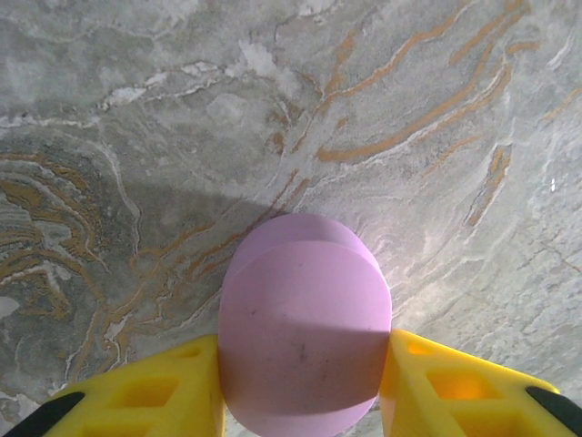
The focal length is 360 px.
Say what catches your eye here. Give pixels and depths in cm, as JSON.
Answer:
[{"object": "pink case", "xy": [304, 332], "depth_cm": 7.9}, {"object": "table", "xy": [135, 137], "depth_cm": 8.6}]

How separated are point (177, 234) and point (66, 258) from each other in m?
0.031

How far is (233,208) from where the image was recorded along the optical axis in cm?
9.5

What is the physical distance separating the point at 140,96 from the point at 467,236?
0.317 ft

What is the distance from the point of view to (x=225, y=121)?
8.7cm

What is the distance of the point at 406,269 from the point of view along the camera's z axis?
0.107 metres

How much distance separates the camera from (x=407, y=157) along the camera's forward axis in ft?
0.312

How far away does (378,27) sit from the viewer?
83mm

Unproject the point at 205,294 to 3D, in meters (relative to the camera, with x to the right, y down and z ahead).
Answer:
(-0.026, 0.022, 0.103)

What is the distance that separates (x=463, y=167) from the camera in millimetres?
98

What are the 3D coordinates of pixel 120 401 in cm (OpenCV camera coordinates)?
(-3.2, 3.4, 6.5)

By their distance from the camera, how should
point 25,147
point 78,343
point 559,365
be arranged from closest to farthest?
1. point 25,147
2. point 78,343
3. point 559,365

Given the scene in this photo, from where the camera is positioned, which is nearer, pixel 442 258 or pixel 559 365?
pixel 442 258

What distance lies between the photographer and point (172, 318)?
10.5 centimetres

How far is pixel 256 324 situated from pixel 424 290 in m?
0.058

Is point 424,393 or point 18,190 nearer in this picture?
point 424,393

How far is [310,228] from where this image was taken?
3.25 inches
